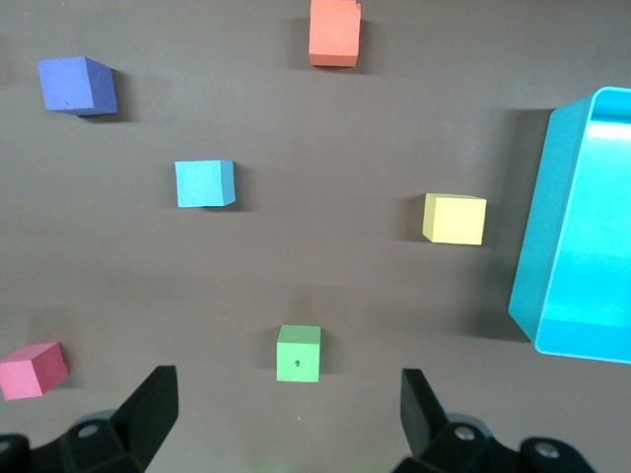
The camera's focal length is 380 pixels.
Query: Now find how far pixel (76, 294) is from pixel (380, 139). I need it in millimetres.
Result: 525mm
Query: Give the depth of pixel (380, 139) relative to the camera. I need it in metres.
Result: 0.532m
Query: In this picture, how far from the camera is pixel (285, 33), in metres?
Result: 0.510m
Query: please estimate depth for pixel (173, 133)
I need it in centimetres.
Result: 54.3cm
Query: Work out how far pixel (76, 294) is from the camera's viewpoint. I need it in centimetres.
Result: 59.9cm
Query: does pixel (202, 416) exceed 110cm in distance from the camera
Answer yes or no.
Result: no
